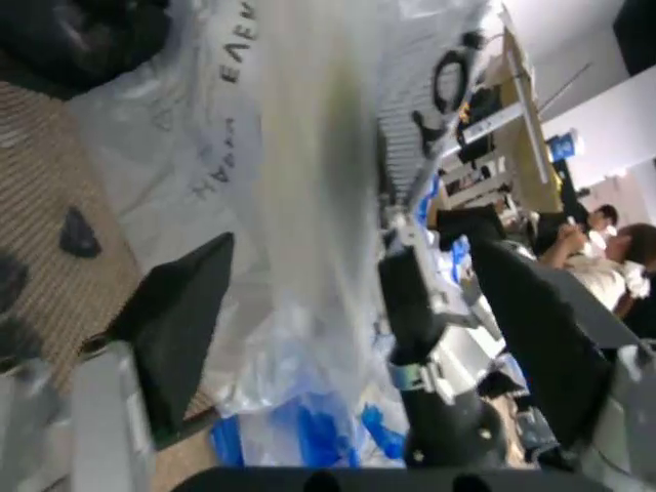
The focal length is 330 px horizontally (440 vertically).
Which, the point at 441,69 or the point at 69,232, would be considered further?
the point at 69,232

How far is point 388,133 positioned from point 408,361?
11.0cm

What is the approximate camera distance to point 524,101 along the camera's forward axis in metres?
1.45

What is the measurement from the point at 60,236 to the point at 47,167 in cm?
7.3

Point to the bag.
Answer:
(298, 155)

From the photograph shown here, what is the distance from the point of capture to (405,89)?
19.9 centimetres

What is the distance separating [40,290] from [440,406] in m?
0.48

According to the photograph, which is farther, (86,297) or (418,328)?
(86,297)

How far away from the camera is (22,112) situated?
438 mm

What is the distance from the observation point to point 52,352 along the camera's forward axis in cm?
41.2

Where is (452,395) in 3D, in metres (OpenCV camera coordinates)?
(0.078, 0.069, 0.208)

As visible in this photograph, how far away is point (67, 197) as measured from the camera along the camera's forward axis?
46.4cm

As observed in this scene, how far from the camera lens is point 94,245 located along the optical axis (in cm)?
47.9

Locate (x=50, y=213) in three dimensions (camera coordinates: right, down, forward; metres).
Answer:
(-0.371, -0.034, 0.444)

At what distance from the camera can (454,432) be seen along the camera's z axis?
210mm

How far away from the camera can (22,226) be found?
16.37 inches

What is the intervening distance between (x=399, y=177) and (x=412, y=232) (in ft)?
0.09

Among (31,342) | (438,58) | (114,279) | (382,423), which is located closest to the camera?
(438,58)
